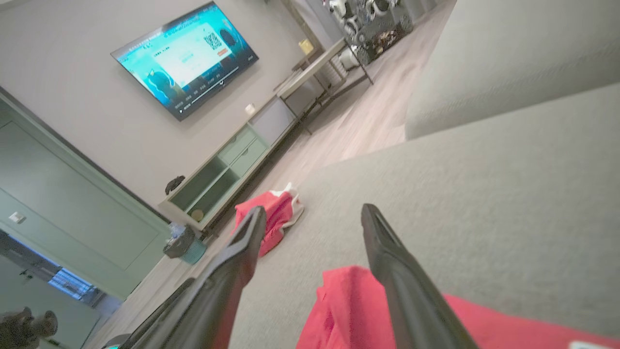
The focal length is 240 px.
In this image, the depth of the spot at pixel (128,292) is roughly 8.4 feet.
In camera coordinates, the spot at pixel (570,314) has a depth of 0.4 feet.
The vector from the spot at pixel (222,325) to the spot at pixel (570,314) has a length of 0.6 feet.
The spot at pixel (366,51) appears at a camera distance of 9.6 feet.
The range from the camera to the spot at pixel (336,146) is 5.4 feet.
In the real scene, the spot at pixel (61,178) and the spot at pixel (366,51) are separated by 11.8 feet, point to point.
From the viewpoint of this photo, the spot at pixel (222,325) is 0.2 feet away.
